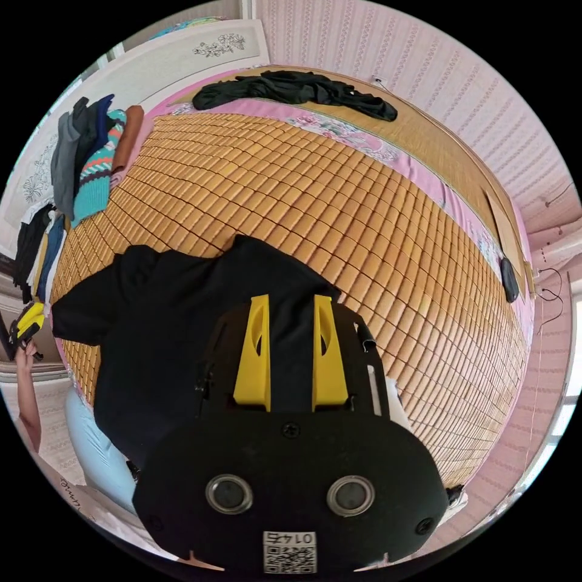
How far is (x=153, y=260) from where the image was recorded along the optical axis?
20.4 cm

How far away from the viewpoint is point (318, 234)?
236mm

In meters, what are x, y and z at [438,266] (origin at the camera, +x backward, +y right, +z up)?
(-0.242, 0.271, 0.057)

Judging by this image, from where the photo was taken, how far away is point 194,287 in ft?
0.679

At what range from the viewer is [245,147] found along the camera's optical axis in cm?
26.0

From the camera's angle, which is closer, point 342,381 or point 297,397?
point 342,381

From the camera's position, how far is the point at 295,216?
0.784 ft

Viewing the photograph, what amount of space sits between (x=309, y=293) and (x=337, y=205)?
158 mm

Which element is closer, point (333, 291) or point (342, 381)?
point (342, 381)

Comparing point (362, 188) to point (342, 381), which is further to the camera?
point (362, 188)

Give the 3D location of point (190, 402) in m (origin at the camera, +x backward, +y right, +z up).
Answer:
(-0.189, -0.146, -0.152)

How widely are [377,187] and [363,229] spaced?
0.117 m

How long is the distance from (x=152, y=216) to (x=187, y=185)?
8.8 centimetres

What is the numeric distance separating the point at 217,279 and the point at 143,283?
0.124m

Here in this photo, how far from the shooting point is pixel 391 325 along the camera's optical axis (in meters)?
0.222

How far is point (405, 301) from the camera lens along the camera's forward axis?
0.228 metres

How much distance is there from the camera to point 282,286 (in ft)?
0.699

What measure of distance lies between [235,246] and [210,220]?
0.245ft

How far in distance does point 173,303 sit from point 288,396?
202 millimetres

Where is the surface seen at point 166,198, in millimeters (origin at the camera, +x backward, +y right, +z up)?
(-234, -238, 186)

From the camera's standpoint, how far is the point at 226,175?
24.6 centimetres
